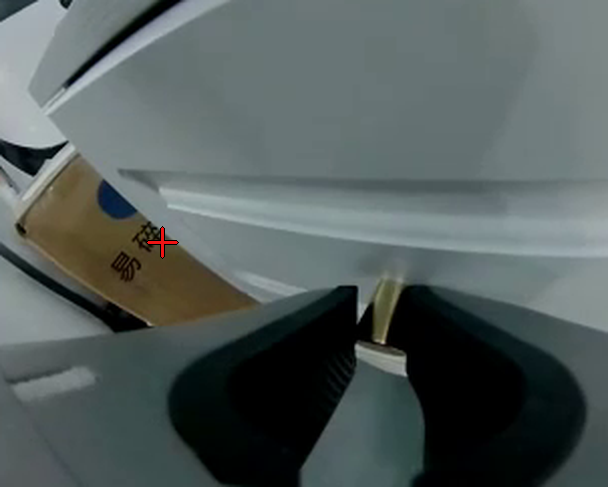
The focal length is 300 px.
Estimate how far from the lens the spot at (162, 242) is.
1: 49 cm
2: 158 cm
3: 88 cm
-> 1: 49 cm
